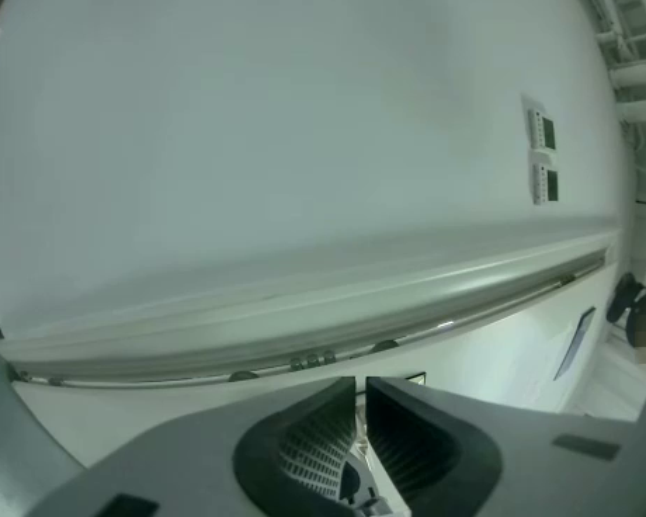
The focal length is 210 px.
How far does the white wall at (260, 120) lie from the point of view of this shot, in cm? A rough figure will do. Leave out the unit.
23

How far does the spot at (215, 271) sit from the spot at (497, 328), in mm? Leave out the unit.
466

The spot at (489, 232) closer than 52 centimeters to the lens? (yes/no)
Yes

